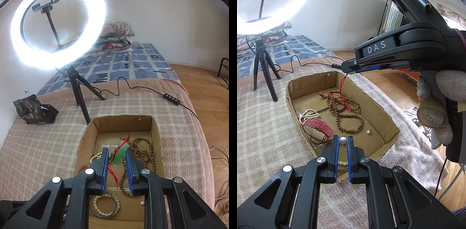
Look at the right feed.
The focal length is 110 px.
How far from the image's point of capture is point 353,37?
162.5cm

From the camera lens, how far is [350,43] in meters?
1.671

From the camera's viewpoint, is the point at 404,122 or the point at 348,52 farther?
the point at 348,52

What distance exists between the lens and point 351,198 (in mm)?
163

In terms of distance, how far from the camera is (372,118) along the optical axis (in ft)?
0.903

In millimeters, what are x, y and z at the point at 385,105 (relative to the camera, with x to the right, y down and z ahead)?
(115, -29, 359)

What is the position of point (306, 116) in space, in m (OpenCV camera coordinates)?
(-0.111, 0.005, 0.251)

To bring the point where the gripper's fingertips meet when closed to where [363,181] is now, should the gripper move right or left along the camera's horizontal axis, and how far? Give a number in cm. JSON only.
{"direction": "right", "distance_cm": 2.1}

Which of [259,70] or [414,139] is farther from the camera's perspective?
[259,70]

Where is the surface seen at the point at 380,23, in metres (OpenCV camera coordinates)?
(0.527, -1.463, 1.250)

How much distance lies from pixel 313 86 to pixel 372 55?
10.40 inches

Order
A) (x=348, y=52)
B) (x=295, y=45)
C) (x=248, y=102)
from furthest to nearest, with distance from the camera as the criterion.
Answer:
(x=348, y=52)
(x=295, y=45)
(x=248, y=102)

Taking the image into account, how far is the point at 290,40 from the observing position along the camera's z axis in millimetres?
830

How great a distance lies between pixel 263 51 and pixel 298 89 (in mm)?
171

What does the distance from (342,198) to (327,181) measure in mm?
146

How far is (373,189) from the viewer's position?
0.050m

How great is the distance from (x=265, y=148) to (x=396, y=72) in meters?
1.779

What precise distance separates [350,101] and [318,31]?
1.573 meters

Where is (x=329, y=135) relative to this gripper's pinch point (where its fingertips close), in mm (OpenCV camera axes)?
(-28, 8, 64)

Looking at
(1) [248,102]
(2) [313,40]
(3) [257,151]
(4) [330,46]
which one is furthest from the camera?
(4) [330,46]

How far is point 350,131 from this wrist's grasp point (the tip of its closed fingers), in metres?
0.121

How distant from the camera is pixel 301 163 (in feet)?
0.608

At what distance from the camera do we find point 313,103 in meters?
0.286

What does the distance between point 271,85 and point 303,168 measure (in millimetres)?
308

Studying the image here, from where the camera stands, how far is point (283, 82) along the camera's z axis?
13.15 inches

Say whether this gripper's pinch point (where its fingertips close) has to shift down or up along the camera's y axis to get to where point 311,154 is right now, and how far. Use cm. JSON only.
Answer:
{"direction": "down", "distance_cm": 5.3}
